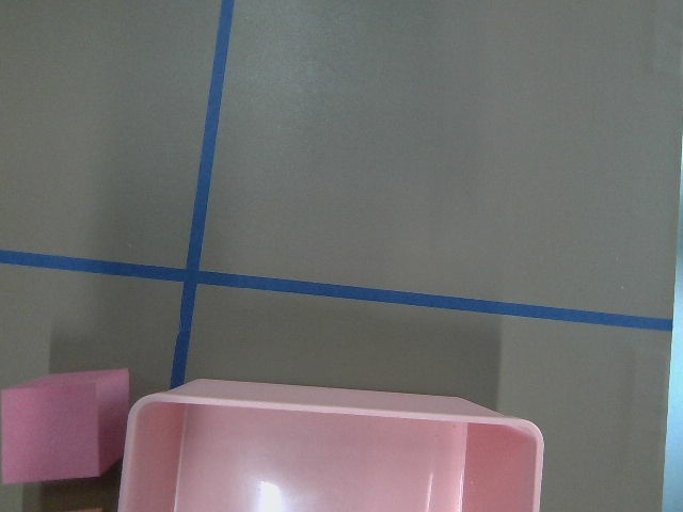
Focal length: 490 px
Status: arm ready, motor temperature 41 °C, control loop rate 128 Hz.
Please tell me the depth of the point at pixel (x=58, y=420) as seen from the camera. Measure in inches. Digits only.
12.5
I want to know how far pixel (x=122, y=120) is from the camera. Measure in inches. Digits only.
15.4
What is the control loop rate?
128 Hz
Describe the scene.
A grey surface is marked with two crossing blue lines. A light pink, open container sits at the bottom of the view, with a darker pink block to its left. A pale bluish strip runs along the right edge.
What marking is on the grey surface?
Crossing blue lines
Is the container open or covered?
Open
